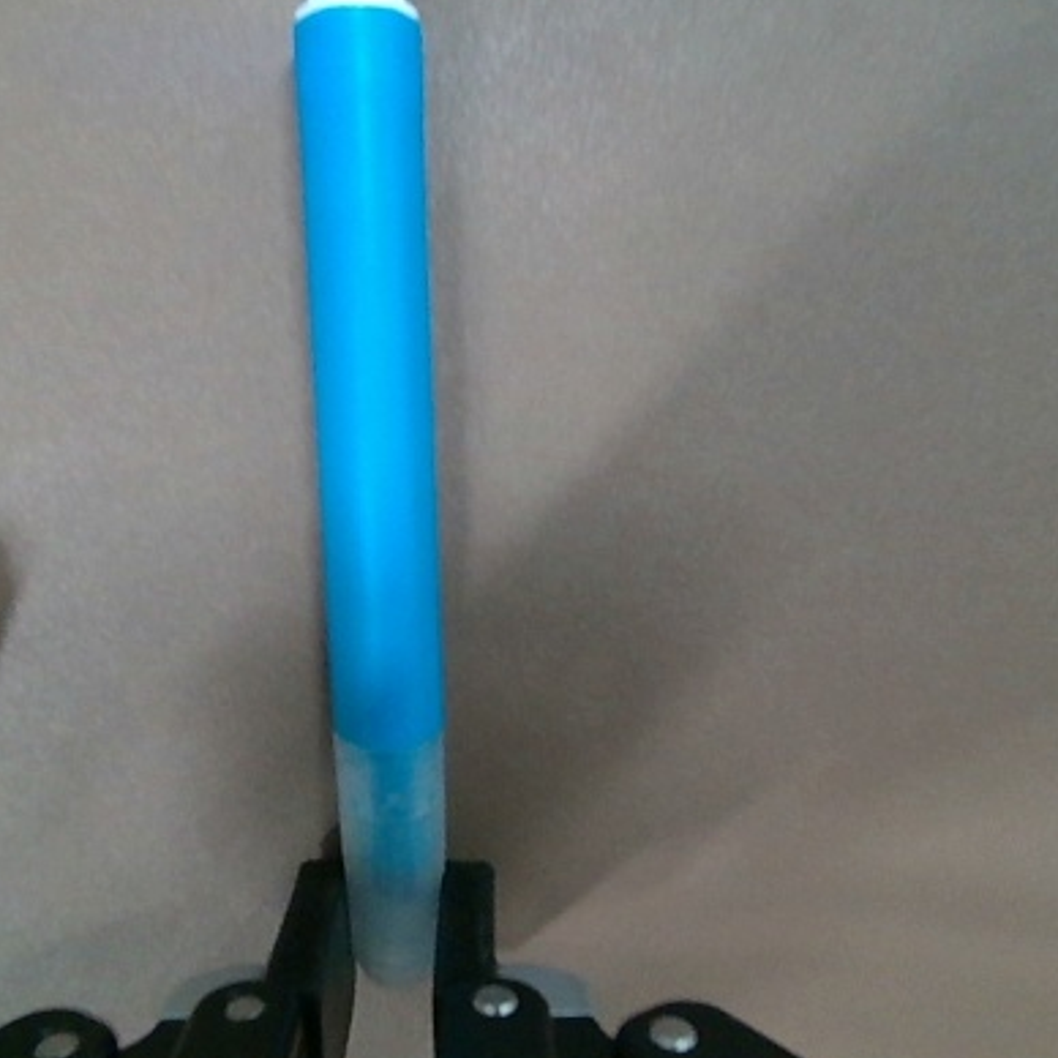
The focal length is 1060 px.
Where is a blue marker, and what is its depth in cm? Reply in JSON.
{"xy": [358, 28], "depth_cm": 11.4}
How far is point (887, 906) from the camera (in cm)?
16.5
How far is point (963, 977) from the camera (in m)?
0.17
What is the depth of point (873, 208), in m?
0.14
